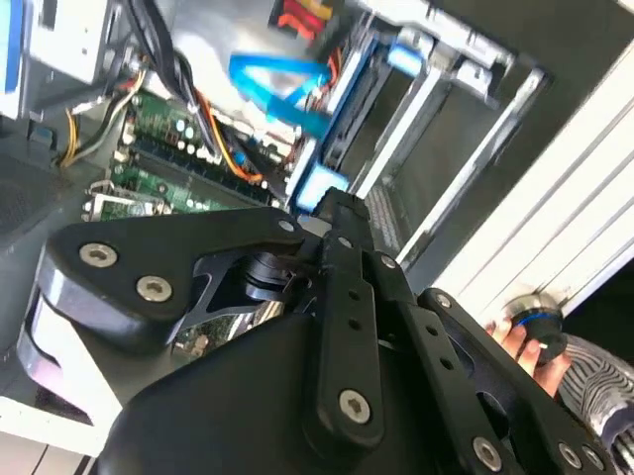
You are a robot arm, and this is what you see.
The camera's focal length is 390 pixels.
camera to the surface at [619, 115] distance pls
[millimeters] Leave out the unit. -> 360
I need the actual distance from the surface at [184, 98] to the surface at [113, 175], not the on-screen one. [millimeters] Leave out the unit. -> 139
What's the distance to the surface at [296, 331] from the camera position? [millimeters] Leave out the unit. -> 87
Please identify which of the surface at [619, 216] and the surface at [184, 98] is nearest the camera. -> surface at [184, 98]
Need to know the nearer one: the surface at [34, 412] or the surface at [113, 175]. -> surface at [34, 412]
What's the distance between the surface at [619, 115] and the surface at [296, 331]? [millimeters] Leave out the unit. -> 417
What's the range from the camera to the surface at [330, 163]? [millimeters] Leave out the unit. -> 231
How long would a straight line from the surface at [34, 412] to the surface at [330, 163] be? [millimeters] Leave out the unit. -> 323
